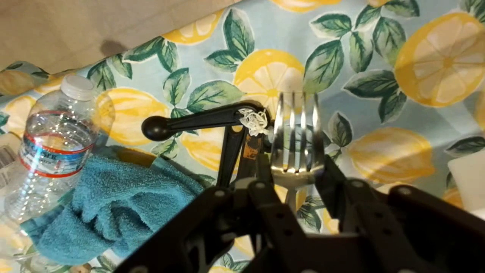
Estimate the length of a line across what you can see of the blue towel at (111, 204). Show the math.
True size ≈ 16.0 cm
Edge pixels: (50, 259), (163, 159)
Size in the image = √((163 − 50)² + (259 − 159)²) = 151 px
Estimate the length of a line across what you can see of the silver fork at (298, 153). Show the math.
True size ≈ 3.1 cm
Edge pixels: (271, 152), (324, 154)
Size in the image = √((324 − 271)² + (154 − 152)²) = 53 px
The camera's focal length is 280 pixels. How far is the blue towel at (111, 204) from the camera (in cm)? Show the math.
Distance = focal length × true size ÷ size in the image = 280 × 16.0 ÷ 151 = 29.7 cm
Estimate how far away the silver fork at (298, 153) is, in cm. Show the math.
Distance = focal length × true size ÷ size in the image = 280 × 3.1 ÷ 53 = 16.4 cm
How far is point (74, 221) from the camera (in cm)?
30.4
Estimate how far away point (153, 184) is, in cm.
29.4
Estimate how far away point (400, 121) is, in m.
0.272
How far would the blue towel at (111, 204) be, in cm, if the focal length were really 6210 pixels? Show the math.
Distance = focal length × true size ÷ size in the image = 6210 × 16.0 ÷ 151 = 658.0 cm
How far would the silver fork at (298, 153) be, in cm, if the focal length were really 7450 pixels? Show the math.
Distance = focal length × true size ÷ size in the image = 7450 × 3.1 ÷ 53 = 435.8 cm
